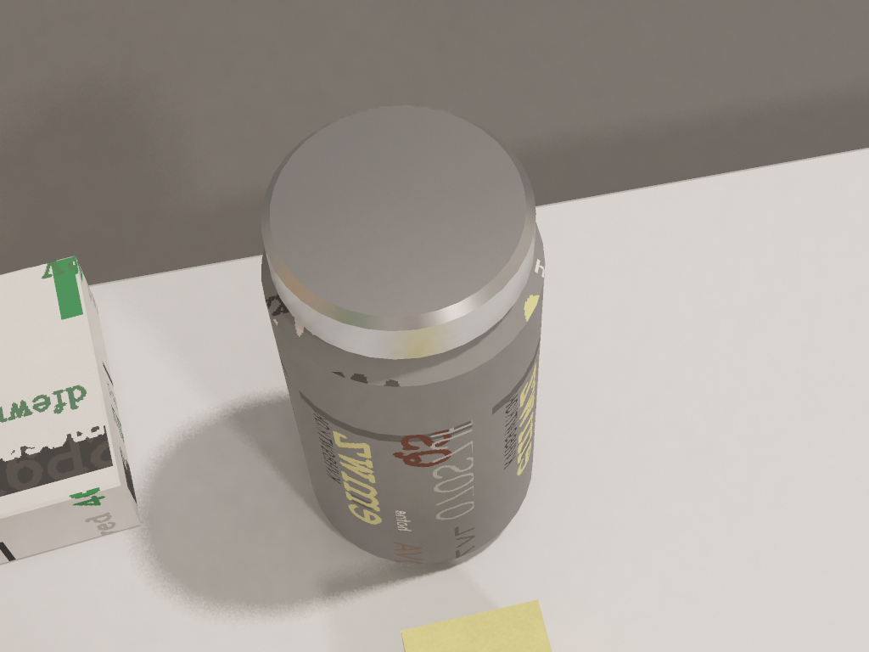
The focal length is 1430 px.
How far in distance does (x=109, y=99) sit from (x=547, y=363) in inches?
7.90

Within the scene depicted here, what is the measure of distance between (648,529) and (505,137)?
9.10 inches

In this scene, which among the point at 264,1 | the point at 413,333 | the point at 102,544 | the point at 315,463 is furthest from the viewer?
the point at 264,1

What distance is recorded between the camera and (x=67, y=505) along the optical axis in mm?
365

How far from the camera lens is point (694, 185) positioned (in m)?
0.438

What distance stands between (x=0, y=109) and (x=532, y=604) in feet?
0.917

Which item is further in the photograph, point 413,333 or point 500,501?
point 500,501

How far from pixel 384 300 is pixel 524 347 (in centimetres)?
4.1

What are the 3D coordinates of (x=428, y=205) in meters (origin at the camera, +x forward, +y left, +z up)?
(0.287, 0.001, 0.024)

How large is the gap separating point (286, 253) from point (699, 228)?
18.4 centimetres

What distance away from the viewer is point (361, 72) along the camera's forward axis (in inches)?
20.56

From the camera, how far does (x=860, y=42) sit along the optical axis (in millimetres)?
563

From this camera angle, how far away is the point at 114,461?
1.205ft

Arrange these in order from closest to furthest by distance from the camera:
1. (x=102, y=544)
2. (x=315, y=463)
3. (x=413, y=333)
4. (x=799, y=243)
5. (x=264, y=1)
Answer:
1. (x=413, y=333)
2. (x=315, y=463)
3. (x=102, y=544)
4. (x=799, y=243)
5. (x=264, y=1)

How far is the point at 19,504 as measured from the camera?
1.186 ft

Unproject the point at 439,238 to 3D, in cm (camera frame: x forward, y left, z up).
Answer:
(28.3, -0.1, 1.7)

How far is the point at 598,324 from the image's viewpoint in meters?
0.414

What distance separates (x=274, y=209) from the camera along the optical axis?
0.944ft

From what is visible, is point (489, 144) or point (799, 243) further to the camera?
point (799, 243)

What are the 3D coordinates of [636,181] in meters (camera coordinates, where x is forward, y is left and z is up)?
(0.614, -0.086, 0.062)

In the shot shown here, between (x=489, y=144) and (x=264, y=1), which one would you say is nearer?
(x=489, y=144)

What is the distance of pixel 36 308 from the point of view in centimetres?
39.1

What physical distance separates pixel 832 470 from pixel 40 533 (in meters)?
0.212
